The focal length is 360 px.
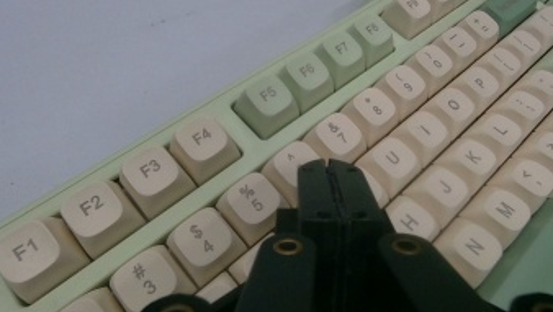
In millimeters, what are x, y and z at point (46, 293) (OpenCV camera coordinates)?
(-64, 38, 99)

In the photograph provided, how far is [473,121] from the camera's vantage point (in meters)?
0.142

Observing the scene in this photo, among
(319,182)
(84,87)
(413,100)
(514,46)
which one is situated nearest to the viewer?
(319,182)

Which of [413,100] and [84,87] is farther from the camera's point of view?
[84,87]

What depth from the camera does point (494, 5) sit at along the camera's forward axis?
166 millimetres

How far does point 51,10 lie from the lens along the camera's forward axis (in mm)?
209

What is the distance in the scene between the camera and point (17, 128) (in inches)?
6.50

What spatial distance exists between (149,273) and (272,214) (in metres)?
0.038

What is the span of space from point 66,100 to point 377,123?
145mm

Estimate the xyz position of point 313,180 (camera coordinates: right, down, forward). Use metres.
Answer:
(0.010, 0.006, 0.091)

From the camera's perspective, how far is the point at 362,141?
0.125 meters

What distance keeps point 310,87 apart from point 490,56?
3.33 inches

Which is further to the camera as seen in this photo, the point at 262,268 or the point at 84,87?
the point at 84,87

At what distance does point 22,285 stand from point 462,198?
0.133m

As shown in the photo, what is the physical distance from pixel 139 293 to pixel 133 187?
0.101 feet

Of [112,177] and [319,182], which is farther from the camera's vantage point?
[112,177]

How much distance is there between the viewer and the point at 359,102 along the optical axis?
0.428 feet

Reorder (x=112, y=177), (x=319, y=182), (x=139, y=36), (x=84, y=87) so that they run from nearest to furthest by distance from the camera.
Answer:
1. (x=319, y=182)
2. (x=112, y=177)
3. (x=84, y=87)
4. (x=139, y=36)

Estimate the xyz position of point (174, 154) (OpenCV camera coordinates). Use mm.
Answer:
(-33, 0, 117)

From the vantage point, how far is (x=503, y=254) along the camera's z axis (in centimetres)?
11.3

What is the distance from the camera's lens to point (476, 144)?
0.128 m

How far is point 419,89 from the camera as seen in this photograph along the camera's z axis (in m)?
0.138

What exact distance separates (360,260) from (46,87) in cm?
17.6
